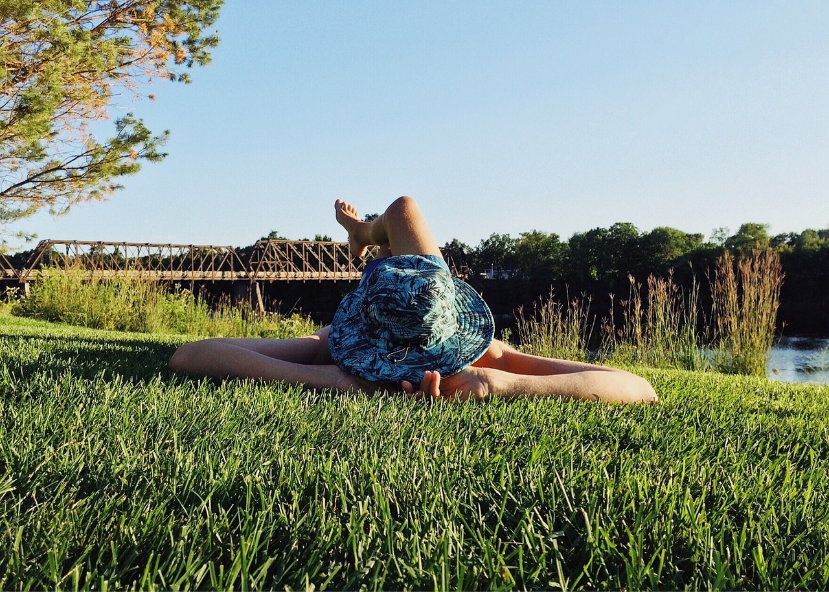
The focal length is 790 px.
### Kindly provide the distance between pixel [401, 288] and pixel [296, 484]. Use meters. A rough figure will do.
0.5m

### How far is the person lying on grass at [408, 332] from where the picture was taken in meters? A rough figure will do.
1.3m

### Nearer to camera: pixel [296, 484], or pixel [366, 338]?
pixel [296, 484]

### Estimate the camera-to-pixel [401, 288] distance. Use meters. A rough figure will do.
1.3m

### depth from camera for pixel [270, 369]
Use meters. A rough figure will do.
1.4m

